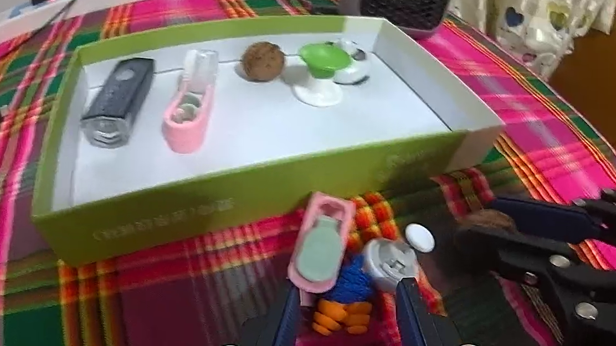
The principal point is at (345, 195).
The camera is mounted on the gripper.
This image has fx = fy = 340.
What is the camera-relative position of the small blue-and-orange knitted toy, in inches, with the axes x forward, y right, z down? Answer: (4.8, 0.0, 1.3)
